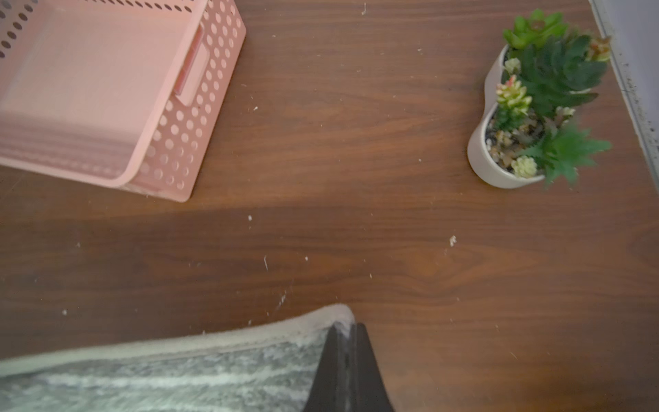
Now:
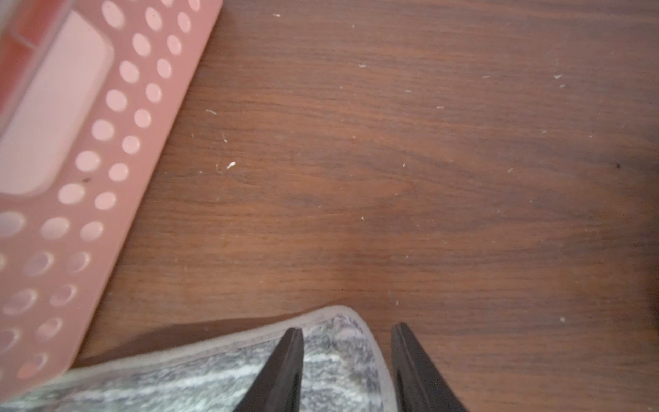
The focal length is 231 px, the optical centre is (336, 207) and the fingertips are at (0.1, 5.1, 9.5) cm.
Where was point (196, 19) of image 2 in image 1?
[238, 33]
